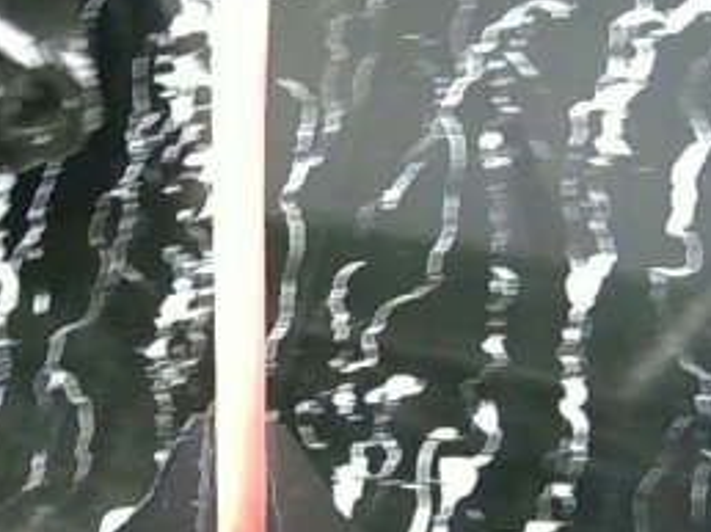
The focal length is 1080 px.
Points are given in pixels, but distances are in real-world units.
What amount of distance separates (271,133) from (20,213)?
5.43 inches

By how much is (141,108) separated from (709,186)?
0.938ft

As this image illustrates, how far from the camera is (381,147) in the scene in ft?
1.796

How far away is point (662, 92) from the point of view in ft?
1.779

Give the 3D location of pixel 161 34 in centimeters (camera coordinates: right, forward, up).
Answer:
(-10.6, 58.4, 12.6)

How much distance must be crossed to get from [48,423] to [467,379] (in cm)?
20.2

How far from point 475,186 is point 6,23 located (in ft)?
0.762

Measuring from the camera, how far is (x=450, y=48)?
0.563 m

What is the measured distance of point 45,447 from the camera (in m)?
0.509

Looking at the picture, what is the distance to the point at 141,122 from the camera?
567 millimetres

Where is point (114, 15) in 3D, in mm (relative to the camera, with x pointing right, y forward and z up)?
(-134, 592, 139)

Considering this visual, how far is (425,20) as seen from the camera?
0.570 metres

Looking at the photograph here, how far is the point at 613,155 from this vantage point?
533 millimetres

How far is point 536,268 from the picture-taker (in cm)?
51.7

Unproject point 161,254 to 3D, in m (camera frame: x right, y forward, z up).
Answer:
(-0.098, 0.539, 0.005)

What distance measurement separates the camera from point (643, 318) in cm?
50.4
